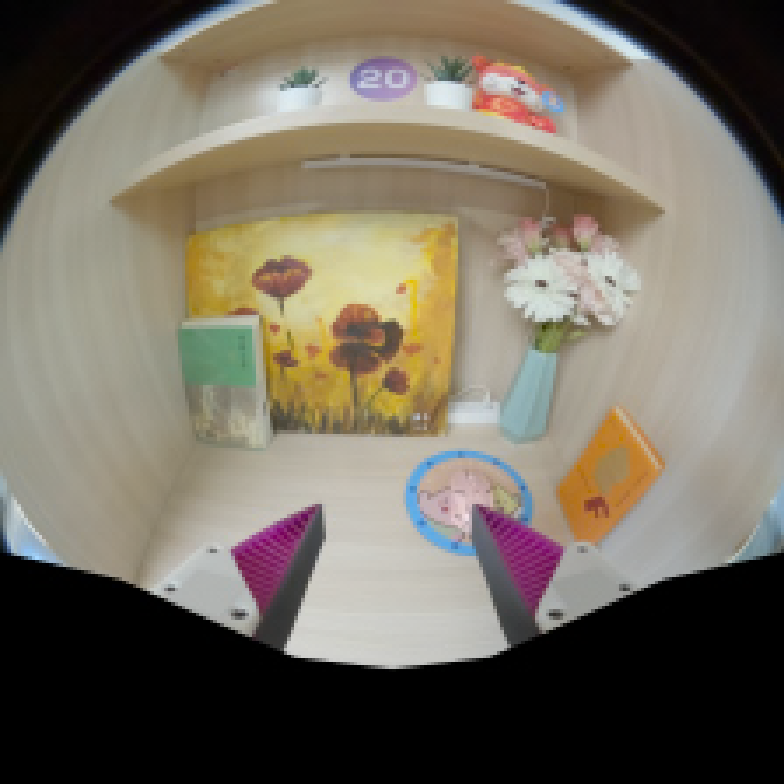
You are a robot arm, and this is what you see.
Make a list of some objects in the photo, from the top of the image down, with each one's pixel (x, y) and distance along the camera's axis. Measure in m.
flower bouquet: [568, 281]; 0.352 m
poppy flower painting: [358, 309]; 0.484 m
green book: [222, 358]; 0.473 m
light blue vase: [526, 404]; 0.509 m
white power strip: [456, 411]; 0.617 m
orange book: [617, 463]; 0.331 m
round blue coaster: [439, 533]; 0.413 m

